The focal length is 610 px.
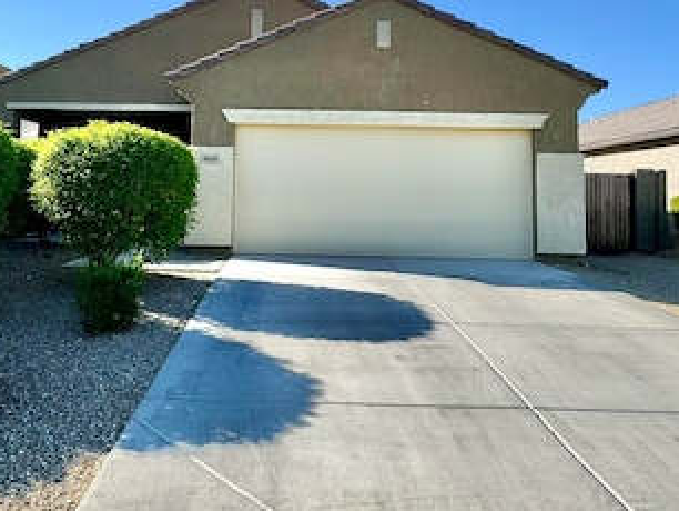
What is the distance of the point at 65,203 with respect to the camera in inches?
283

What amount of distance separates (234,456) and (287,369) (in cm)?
156

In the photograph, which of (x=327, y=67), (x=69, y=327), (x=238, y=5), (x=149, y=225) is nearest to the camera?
(x=69, y=327)

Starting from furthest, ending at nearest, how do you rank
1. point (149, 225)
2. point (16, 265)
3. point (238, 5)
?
point (238, 5)
point (16, 265)
point (149, 225)

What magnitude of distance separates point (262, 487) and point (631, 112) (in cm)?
2657

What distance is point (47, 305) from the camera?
7158 millimetres

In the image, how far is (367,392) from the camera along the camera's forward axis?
5.22 metres

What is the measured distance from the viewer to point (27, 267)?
910 cm

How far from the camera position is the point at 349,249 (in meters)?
12.0

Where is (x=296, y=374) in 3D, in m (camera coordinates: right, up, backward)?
(-0.41, -0.99, -5.52)

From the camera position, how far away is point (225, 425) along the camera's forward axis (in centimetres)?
451

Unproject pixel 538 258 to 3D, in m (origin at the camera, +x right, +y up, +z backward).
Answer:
(3.77, 0.05, -12.46)

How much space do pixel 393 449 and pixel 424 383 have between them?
126 centimetres

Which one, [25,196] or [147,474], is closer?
[147,474]

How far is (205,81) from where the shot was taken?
37.3 feet

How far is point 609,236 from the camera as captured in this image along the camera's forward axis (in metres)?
14.7

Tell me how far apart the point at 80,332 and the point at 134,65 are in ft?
33.2

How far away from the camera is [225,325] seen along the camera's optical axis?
267 inches

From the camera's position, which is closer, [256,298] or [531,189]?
[256,298]

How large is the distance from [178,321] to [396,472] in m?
3.63

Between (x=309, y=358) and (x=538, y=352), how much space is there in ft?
7.61

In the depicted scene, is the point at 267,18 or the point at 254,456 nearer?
the point at 254,456

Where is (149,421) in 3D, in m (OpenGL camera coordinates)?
(-1.40, -1.16, -4.50)
